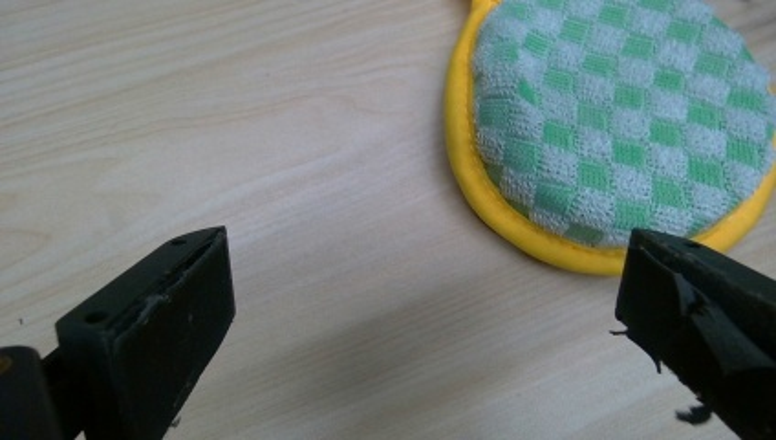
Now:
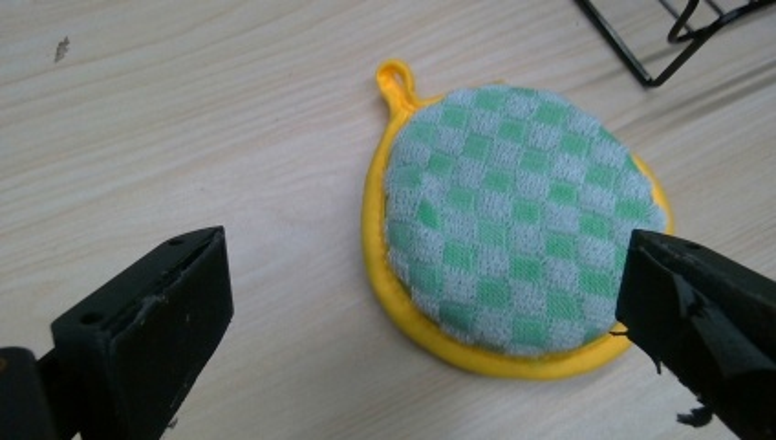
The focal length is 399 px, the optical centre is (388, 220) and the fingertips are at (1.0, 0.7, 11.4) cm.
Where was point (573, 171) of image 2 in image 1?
[681, 58]
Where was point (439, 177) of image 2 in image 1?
[536, 57]
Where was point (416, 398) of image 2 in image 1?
[495, 292]
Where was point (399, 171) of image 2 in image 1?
[495, 46]
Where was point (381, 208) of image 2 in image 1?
[469, 90]
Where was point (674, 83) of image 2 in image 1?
out of view
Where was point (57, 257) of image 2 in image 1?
[117, 134]
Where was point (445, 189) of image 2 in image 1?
[542, 69]
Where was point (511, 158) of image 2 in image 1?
[613, 43]
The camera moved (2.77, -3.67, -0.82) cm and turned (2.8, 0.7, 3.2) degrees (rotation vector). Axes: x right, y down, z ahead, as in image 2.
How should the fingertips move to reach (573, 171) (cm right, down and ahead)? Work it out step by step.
Match in image 1: (681, 58)
Lens distortion: small
Without the rotation = (681, 58) rotated by (-2.8, -0.7, -3.2) degrees = (659, 66)
Parallax in y = 66 - 171 = -105 px
Pixels from centre = 66 - 220 = -154 px
Depth = (focal length * move down - pixels from centre * move ahead) / parallax = (399 * (-3.67) - (-154) * (-0.82)) / (-105) = (-1464.33 - 126.28) / (-105) = -1590.61 / (-105) = 15.1 cm
Right of the camera = (x - centre x) * depth / focal length = (573 - 388) * 15.1 / 399 = 7.0 cm
Down from the camera = (y - centre y) * depth / focal length = (171 - 220) * 15.1 / 399 = -1.9 cm
Offset = (right, down, depth) - fingertips = (7.0, -1.9, 15.1) - (1.0, 0.7, 11.4) = (6.0, -2.6, 3.7) cm
Would closing now pinch that exact spot? no
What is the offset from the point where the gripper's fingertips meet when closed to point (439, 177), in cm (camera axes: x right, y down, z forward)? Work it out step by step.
Match in image 1: (536, 57)
Lens distortion: small
Without the rotation = (536, 57) rotated by (-2.8, -0.7, -3.2) degrees = (519, 72)
Parallax in y = 72 - 177 = -105 px
Pixels from centre = 72 - 220 = -148 px
Depth = (focal length * move down - pixels from centre * move ahead) / parallax = (399 * (-3.67) - (-148) * (-0.82)) / (-105) = (-1464.33 - 121.36) / (-105) = -1585.69 / (-105) = 15.1 cm
Right of the camera = (x - centre x) * depth / focal length = (439 - 388) * 15.1 / 399 = 1.9 cm
Down from the camera = (y - centre y) * depth / focal length = (177 - 220) * 15.1 / 399 = -1.6 cm
Offset = (right, down, depth) - fingertips = (1.9, -1.6, 15.1) - (1.0, 0.7, 11.4) = (0.9, -2.3, 3.7) cm
Would closing now pinch that exact spot? no
